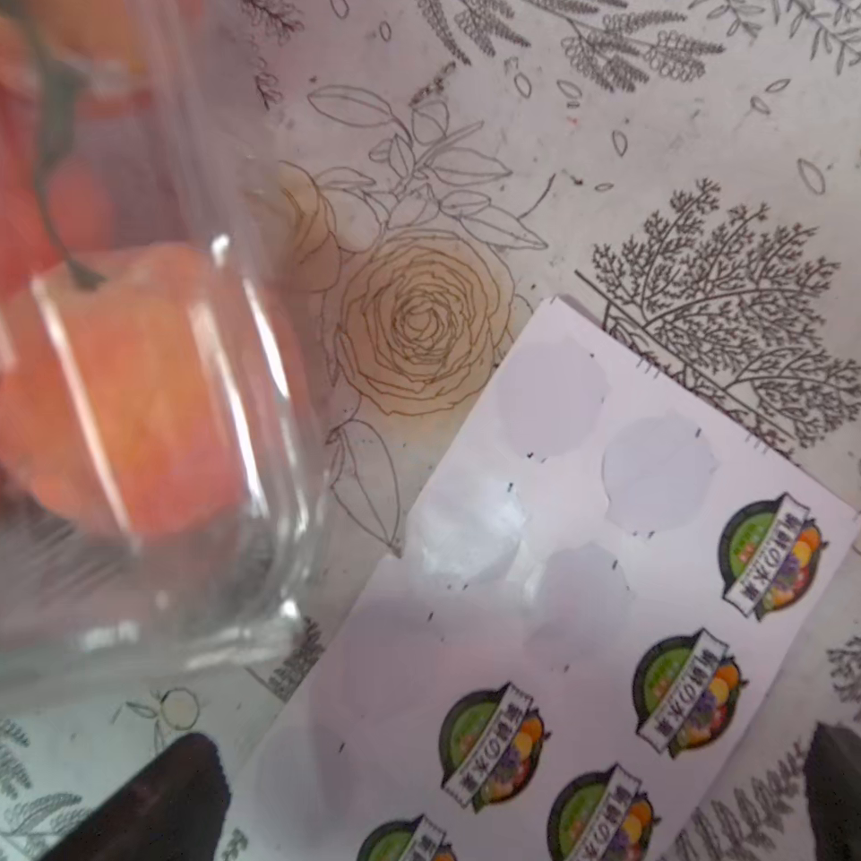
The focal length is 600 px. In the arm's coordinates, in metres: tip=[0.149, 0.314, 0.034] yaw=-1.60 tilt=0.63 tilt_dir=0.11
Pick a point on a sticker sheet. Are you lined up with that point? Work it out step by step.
Sticker sheet: pixel (495, 750)
Going straight down, the gripper lands at: (527, 724)
Error right in the picture ≈ -0.007 m
Error up in the picture ≈ -0.004 m
Picture right, in the arm's axes = (cos(yaw), sin(yaw)) = (cos(-1.60), sin(-1.60)) = (-0.029, -1.000)
Picture up, in the arm's axes = (-sin(yaw), cos(yaw)) = (1.000, -0.029)
Move = error right × picture right + error up × picture up = -0.007 × (-0.029, -1.000) + (-0.004) × (1.000, -0.029) = (-0.004, 0.007) m
Target = tip + move = (0.149, 0.314) + (-0.004, 0.007) = (0.145, 0.321) m
Length of the move = √((-0.004)² + 0.007²) = 0.008 m
Lined up (within 0.02 m)? 0.008 < 0.02, so yes
